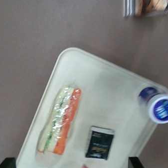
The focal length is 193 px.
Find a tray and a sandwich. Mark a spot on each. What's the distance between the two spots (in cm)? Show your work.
Tray: at (99, 85), depth ≈ 42.2 cm
Sandwich: at (60, 119), depth ≈ 37.3 cm
Difference in the image plane ≈ 10.5 cm
Depth difference = 42.2 - 37.3 = 4.9 cm
Distance = sqrt(difference in the image plane^2 + depth difference^2) = sqrt(10.5^2 + 4.9^2) = 11.6 cm
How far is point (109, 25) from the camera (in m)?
0.39
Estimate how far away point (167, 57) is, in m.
0.41
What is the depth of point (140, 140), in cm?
46.5
